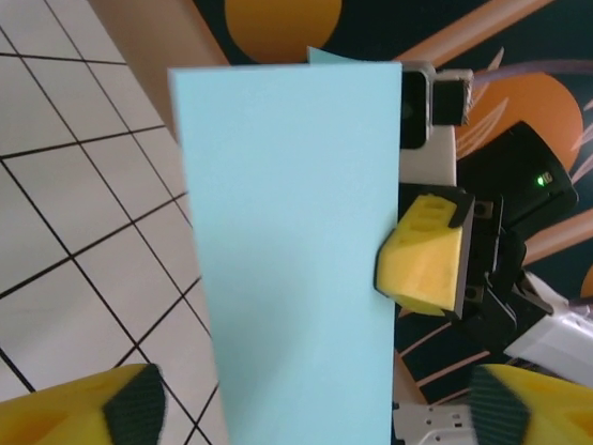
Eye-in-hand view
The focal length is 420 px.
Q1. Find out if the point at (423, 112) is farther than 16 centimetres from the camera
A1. Yes

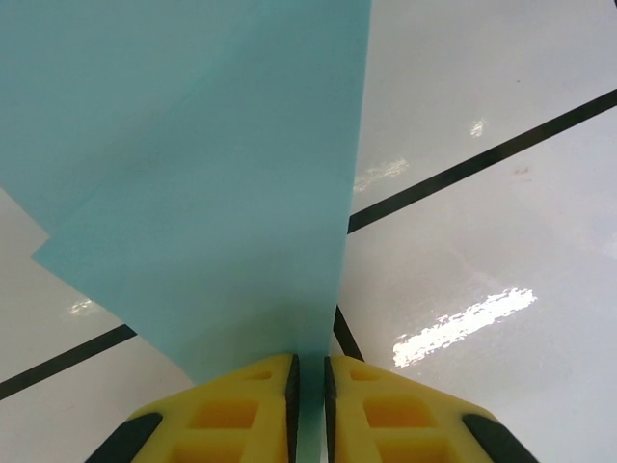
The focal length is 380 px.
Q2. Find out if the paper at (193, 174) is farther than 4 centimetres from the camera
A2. Yes

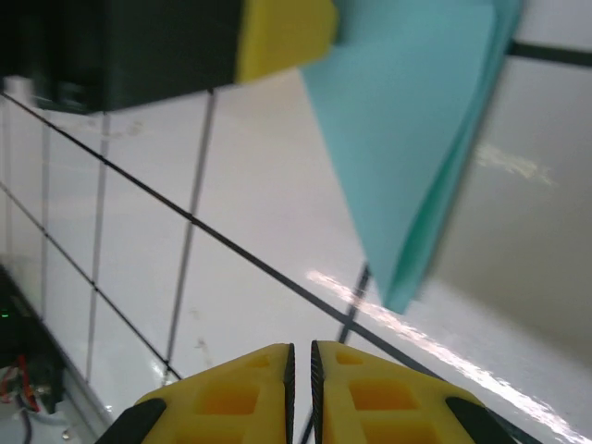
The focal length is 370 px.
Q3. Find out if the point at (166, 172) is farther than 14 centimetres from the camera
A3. Yes

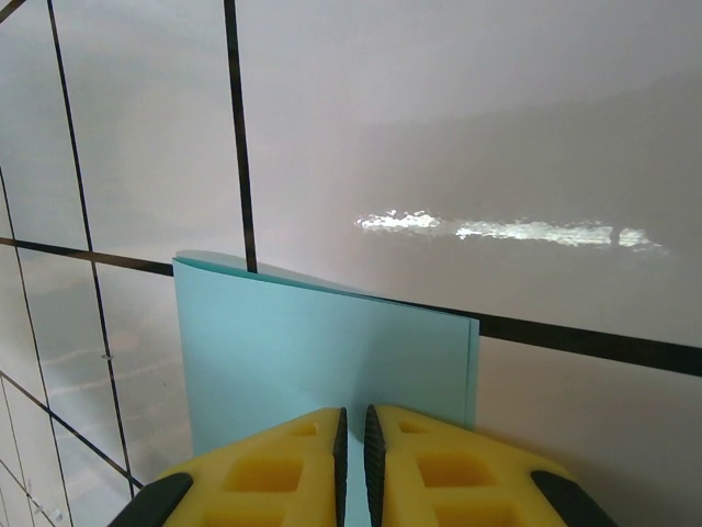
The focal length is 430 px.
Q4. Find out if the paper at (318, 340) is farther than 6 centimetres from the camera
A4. Yes

